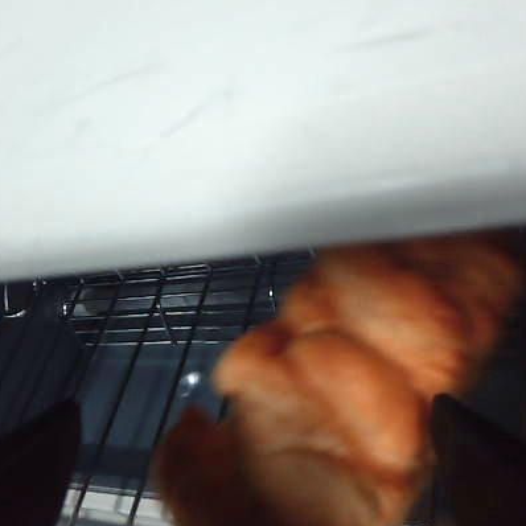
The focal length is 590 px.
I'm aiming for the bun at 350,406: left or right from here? right
